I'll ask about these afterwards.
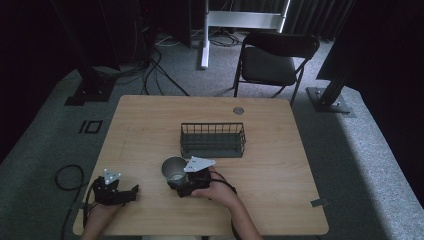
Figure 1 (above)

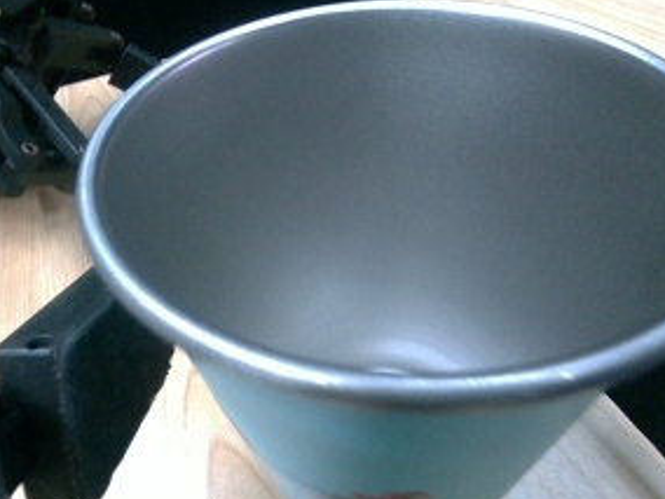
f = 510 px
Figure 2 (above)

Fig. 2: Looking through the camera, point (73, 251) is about 21.9 cm away.
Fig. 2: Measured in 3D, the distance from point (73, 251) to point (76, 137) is 5.6 cm.
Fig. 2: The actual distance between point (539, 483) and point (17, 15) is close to 25.2 cm.
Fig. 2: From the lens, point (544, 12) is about 36.7 cm away.
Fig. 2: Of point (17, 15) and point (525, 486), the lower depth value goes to point (525, 486).
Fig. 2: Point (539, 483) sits 14.2 cm from the camera.
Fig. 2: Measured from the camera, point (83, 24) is 24.8 cm away.
